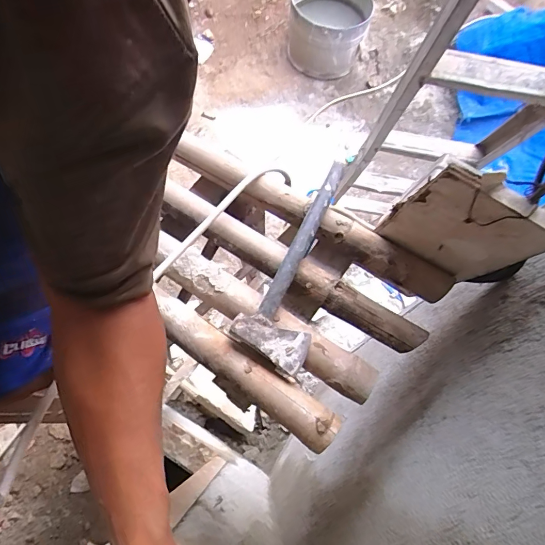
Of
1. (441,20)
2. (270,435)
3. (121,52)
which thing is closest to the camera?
(121,52)

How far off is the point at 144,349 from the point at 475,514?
290 millimetres

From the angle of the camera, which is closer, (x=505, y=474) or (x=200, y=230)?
(x=505, y=474)

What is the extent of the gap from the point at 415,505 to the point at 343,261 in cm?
29.9

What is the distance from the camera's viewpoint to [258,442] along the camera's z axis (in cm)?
205.8

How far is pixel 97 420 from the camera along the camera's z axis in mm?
286

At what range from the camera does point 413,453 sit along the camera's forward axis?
19.57 inches

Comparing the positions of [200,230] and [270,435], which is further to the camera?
[270,435]

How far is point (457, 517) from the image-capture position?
338 mm

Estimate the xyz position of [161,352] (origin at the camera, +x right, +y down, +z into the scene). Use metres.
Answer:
(-0.087, 0.063, 0.318)

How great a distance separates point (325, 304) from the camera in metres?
0.520

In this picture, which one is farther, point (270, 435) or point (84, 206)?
point (270, 435)

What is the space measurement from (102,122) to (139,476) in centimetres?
23.3

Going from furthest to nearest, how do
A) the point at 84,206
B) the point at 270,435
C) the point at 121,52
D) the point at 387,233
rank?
the point at 270,435, the point at 387,233, the point at 84,206, the point at 121,52

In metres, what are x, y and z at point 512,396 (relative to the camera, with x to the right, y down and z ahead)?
(0.217, 0.112, 0.366)

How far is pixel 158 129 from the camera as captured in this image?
0.222 meters

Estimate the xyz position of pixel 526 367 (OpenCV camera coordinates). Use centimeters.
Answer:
(23.3, 8.7, 37.1)

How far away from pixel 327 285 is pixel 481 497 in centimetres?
27.0

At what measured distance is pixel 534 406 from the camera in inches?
12.83

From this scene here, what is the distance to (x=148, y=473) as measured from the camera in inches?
11.31

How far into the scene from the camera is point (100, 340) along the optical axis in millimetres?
302

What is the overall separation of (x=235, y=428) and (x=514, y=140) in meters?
1.652
